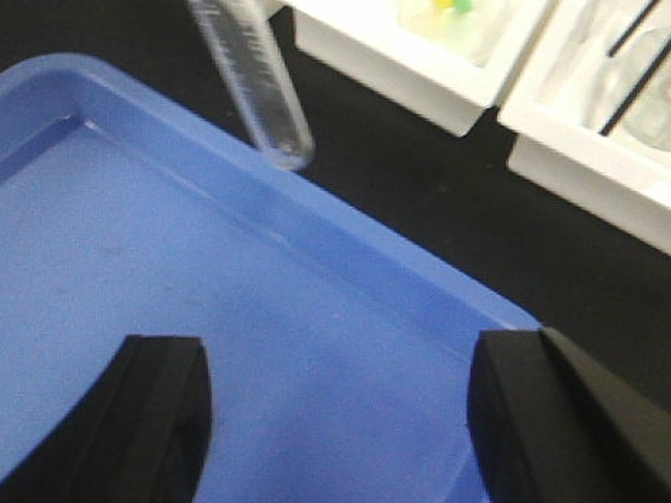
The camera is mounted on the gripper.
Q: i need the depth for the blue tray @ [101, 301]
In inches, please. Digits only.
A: 13.8
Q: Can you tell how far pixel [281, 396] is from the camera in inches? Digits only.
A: 13.1
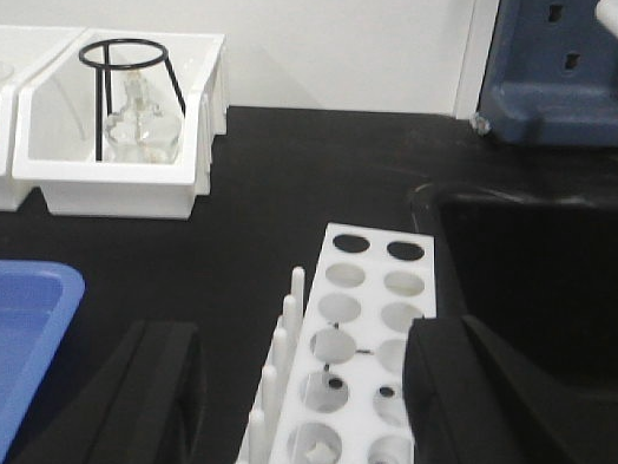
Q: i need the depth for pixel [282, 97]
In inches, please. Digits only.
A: 29.7
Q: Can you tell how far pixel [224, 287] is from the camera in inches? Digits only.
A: 18.4
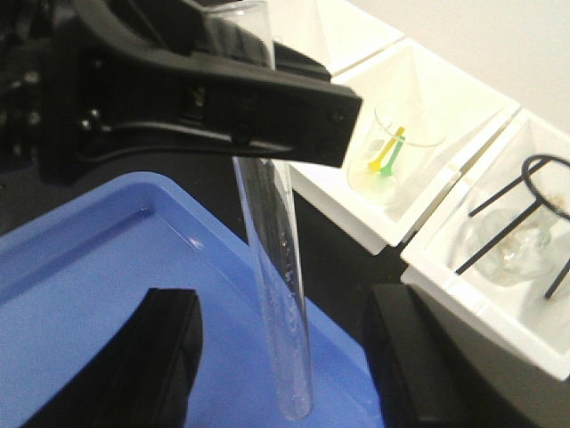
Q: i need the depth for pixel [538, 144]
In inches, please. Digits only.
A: 19.9
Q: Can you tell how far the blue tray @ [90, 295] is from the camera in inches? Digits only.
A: 14.4
